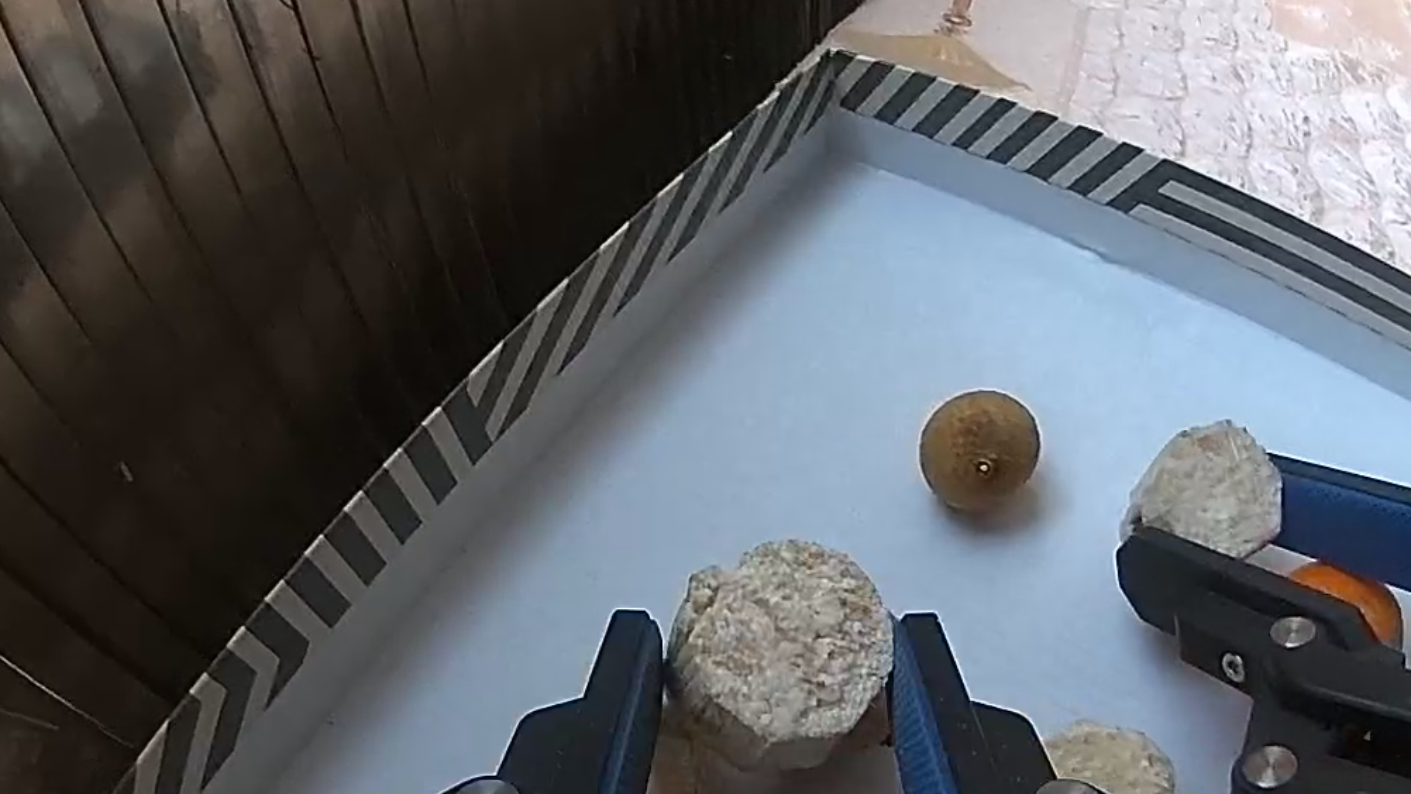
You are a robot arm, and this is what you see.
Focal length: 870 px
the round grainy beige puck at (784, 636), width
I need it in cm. 3.1 cm.
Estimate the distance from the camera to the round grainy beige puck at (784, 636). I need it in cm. 11.6 cm.
